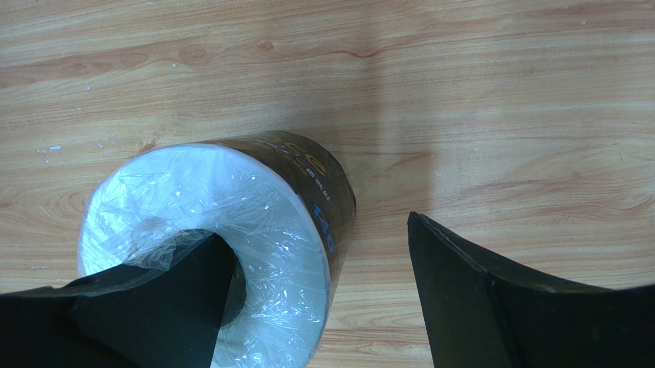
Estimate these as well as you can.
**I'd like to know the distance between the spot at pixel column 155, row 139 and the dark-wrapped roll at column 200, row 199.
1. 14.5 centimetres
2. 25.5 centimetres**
1

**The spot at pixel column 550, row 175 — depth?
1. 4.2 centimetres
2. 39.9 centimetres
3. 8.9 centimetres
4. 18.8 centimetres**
4

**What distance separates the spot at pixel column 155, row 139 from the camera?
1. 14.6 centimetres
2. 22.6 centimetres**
2

